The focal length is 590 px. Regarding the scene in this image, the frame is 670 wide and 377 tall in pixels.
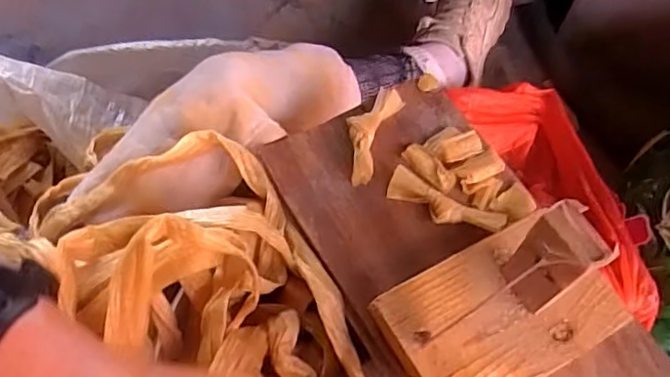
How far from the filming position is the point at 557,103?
0.758m

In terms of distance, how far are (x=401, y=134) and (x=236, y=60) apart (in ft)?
0.504

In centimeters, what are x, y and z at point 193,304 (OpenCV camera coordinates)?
(-9.6, 7.8, 40.0)

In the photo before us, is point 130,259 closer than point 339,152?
Yes

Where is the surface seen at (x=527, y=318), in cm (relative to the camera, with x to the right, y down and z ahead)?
(12.0, 8.1, 37.1)

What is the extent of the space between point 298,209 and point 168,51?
0.422 m

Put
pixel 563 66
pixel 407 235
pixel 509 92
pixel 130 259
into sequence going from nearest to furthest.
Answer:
1. pixel 130 259
2. pixel 407 235
3. pixel 509 92
4. pixel 563 66

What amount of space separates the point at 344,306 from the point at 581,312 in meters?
0.151

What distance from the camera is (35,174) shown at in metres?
0.677

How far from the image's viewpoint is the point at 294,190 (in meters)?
0.429

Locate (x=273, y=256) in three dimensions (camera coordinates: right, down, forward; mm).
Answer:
(-43, 48, 416)

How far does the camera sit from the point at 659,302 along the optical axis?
0.637m

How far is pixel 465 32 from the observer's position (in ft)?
2.490

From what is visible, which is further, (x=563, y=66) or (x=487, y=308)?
(x=563, y=66)

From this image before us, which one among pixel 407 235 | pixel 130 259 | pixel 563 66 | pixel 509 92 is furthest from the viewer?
pixel 563 66

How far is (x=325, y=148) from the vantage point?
1.463ft

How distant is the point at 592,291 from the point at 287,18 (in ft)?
2.366

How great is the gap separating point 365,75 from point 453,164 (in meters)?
0.239

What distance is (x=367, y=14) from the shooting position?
38.66 inches

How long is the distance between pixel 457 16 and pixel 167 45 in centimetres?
37.5

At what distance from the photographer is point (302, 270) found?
40.3cm

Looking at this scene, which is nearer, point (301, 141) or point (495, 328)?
point (495, 328)

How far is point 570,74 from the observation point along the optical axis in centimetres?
92.2
